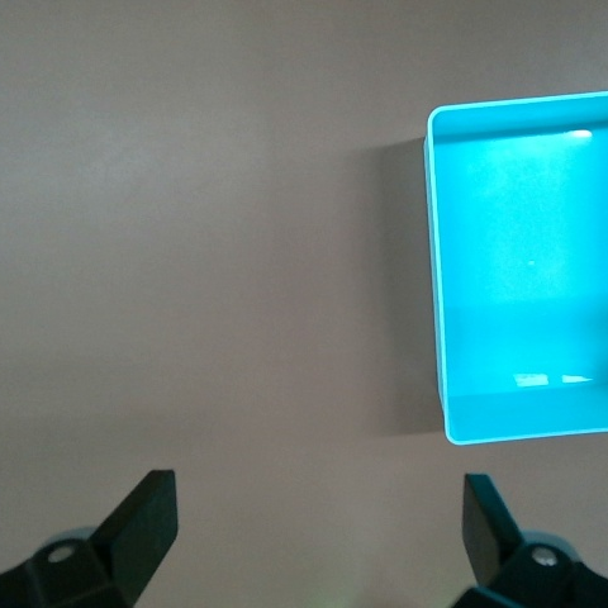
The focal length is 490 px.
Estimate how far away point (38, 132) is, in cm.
53.0
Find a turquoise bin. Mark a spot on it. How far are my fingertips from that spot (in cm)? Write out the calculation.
Where the fingertips would meet: pixel (324, 484), depth ≈ 16.4 cm
Turquoise bin: pixel (563, 196), depth ≈ 53.9 cm
Ahead = object depth - fingertip depth = 53.9 - 16.4 = 37.5 cm
Right of the fingertips ≈ 23.9 cm
Down from the fingertips ≈ -18.0 cm
Straight-line distance = √(ahead² + right² + down²) = √(37.5² + 23.9² + (-18.0)²) = 48.0 cm
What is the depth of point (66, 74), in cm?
51.9
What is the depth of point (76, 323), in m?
0.569
